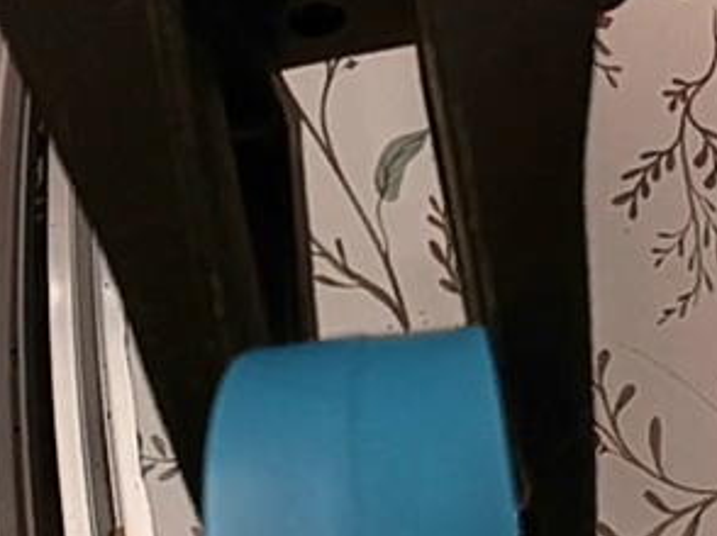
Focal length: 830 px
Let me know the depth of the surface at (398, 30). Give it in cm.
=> 11.2 cm or so.
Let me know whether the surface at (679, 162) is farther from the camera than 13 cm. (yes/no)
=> Yes
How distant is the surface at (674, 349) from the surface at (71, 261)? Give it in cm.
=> They're about 16.6 cm apart.
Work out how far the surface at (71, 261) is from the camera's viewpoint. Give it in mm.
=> 233 mm.
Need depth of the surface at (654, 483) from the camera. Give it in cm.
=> I'd say 17.2 cm.
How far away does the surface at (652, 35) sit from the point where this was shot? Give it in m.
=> Roughly 0.236 m from the viewpoint.
